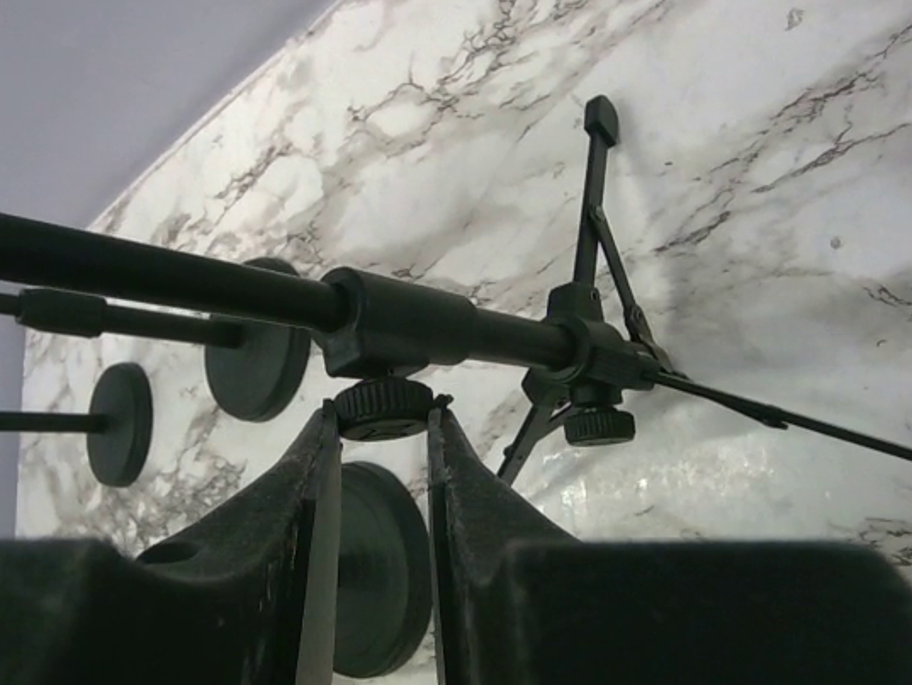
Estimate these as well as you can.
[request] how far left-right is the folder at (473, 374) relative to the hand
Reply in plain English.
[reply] No folder in view, so I can't say.
[request] Give the pixel coordinates of the tripod stand.
[reply] (427, 330)
